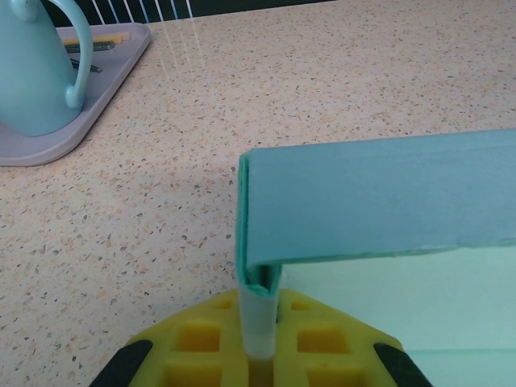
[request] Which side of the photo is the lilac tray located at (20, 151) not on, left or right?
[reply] right
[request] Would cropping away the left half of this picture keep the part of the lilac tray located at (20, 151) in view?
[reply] no
